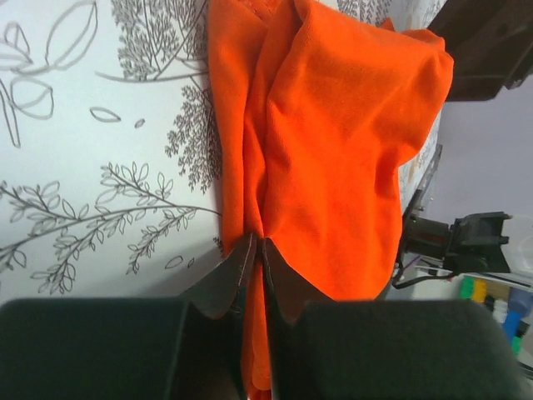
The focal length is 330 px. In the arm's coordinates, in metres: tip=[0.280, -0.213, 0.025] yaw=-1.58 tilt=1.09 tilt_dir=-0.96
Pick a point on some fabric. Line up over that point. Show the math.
Fabric: at (328, 99)
Going straight down, the gripper lands at: (236, 236)
Offset right in the image ≈ 0.033 m
Offset up in the image ≈ 0.062 m
Image right, in the arm's axes = (cos(yaw), sin(yaw)) = (cos(-1.58), sin(-1.58)) = (-0.009, -1.000)
Image up, in the arm's axes = (-sin(yaw), cos(yaw)) = (1.000, -0.009)
Move = offset right × image right + offset up × image up = 0.033 × (-0.009, -1.000) + 0.062 × (1.000, -0.009) = (0.062, -0.034) m
New position = tip + move = (0.280, -0.213) + (0.062, -0.034) = (0.342, -0.247) m
Length of the move = √(0.062² + (-0.034)²) = 0.071 m
Lined up before moving (within 0.02 m)? 0.071 ≥ 0.02, so no
